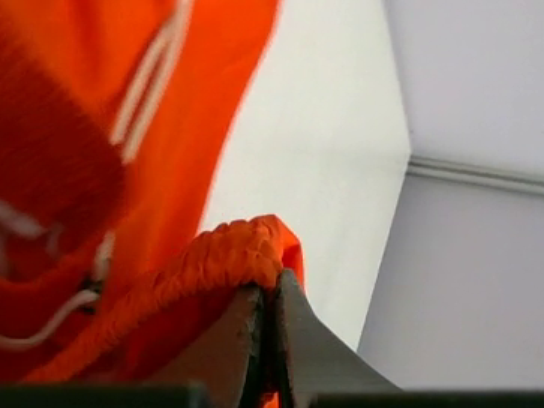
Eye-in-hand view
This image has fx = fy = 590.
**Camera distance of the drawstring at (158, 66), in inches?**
Looking through the camera, the drawstring at (158, 66) is about 11.3in away.

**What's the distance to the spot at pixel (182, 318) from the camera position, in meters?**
The spot at pixel (182, 318) lies at roughly 0.138m from the camera.

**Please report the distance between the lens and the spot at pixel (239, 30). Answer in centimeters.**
Seen from the camera, the spot at pixel (239, 30) lies at a depth of 36.7cm.

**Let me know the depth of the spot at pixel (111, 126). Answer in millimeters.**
Seen from the camera, the spot at pixel (111, 126) lies at a depth of 273mm.

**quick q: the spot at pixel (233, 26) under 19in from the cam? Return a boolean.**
True

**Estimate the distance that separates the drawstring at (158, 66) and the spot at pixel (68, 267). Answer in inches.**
Measured in 3D, the distance from the drawstring at (158, 66) to the spot at pixel (68, 267) is 4.2in.

